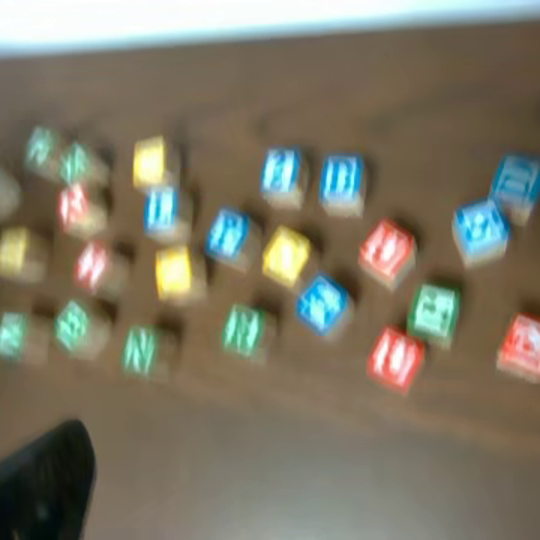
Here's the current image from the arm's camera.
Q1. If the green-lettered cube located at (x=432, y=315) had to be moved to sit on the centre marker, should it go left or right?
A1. left

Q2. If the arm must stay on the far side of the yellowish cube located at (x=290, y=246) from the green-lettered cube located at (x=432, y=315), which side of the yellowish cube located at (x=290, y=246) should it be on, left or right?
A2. left

